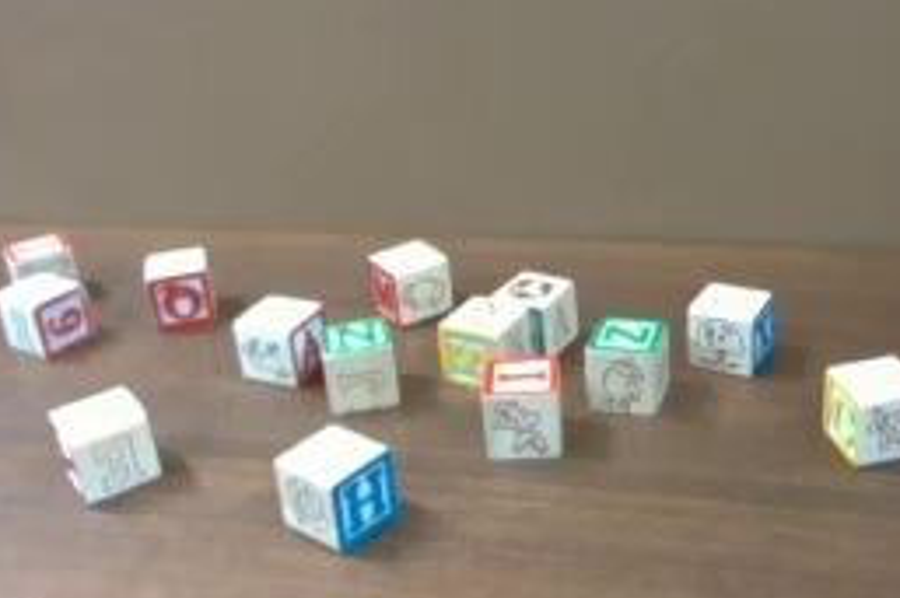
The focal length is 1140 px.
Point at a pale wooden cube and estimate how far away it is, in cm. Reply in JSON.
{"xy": [103, 435], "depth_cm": 43.6}
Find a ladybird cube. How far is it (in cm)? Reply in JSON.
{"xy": [274, 330], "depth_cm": 50.8}
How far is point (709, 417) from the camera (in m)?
0.477
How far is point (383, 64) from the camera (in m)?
0.628
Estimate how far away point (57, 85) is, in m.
0.670
